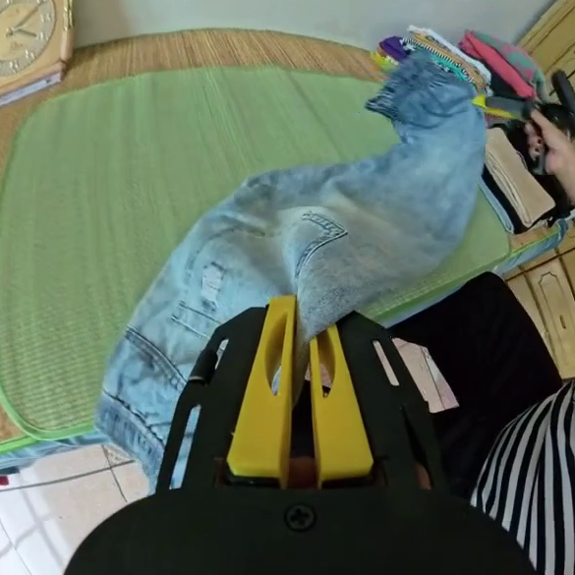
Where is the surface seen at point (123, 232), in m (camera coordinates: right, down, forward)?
(-0.248, -0.087, 0.375)

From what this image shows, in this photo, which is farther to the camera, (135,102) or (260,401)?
(135,102)

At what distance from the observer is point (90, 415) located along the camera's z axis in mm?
279

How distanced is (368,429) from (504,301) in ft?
2.09

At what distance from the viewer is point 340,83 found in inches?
28.42

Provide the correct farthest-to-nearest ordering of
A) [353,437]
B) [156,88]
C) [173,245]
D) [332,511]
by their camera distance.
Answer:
1. [156,88]
2. [173,245]
3. [353,437]
4. [332,511]

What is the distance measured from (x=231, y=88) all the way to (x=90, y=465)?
1.21 metres

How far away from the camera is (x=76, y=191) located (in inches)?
15.01

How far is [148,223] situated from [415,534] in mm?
452

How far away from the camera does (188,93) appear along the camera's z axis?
53.5 cm

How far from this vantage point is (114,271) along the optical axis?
0.35 m

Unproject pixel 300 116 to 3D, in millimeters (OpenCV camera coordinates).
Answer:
(26, -408, 592)

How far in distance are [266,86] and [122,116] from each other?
360 millimetres

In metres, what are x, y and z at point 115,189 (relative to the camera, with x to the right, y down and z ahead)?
(-0.286, -0.167, 0.397)

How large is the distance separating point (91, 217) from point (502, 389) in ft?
2.51

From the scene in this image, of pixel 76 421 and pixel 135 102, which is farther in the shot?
pixel 135 102

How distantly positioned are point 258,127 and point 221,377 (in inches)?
23.28

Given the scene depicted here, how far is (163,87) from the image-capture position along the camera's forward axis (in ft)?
1.74

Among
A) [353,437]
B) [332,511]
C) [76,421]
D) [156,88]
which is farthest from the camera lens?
[156,88]

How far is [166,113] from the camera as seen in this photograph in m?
0.49

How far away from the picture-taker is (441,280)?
1.680ft

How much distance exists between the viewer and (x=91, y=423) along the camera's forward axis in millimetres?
279

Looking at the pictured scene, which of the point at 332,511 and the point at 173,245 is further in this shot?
the point at 173,245
